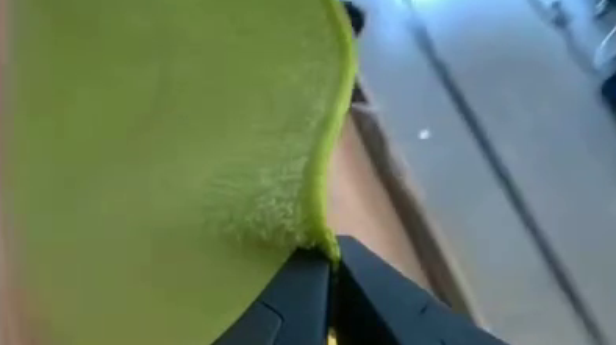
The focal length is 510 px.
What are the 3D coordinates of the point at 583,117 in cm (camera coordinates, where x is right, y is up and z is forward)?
(139.1, 27.8, 263.5)

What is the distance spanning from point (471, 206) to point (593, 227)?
2.075 feet

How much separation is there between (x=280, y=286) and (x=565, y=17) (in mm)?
3551

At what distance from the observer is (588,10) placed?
330.9 cm

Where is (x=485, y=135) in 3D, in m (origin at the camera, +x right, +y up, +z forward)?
(0.770, 0.164, 2.259)

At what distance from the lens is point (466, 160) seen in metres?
2.124

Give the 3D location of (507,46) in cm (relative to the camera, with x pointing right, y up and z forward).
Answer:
(104.0, 66.6, 271.6)

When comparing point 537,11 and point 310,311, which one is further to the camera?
point 537,11

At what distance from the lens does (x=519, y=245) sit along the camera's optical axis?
1.983m

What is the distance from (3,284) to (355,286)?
35.2 centimetres

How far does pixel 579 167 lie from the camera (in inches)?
94.46

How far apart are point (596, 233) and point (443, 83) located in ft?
2.973

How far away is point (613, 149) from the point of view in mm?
2586

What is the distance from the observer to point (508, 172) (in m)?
2.187

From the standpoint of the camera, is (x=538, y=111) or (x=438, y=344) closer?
(x=438, y=344)

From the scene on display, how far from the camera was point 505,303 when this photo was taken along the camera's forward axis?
1.805 meters

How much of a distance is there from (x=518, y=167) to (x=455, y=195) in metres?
0.425

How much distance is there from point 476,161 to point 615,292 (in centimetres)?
73.5

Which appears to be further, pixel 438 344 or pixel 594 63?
pixel 594 63

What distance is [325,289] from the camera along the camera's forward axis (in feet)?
0.258

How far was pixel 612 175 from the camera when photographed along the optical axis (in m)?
2.466
